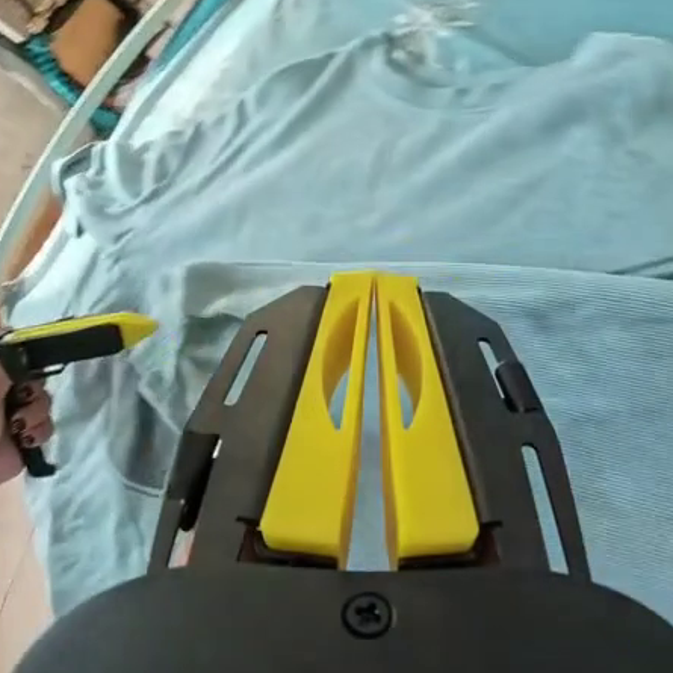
Estimate how far from the lens the point at (x=578, y=250) is. Give it in centimetres. Tell me briefly. The depth of the point at (x=578, y=250) is 21.1 centimeters.
Tell me the distance from the camera to the point at (x=239, y=266). Give it in centimetres. Use a full sentence. Seen from the camera, the point at (x=239, y=266) lies at a depth of 32.8 centimeters.
Which has the lower depth value, the point at (x=474, y=34) or the point at (x=616, y=180)? Use a full sentence. From the camera's viewpoint, the closer of the point at (x=474, y=34) and the point at (x=616, y=180) is the point at (x=616, y=180).
Depth difference? the point at (x=14, y=398) vs. the point at (x=572, y=185). Give it in centimetres. Use a full sentence. The point at (x=14, y=398) sits deeper in the scene than the point at (x=572, y=185), by 4.3 centimeters.
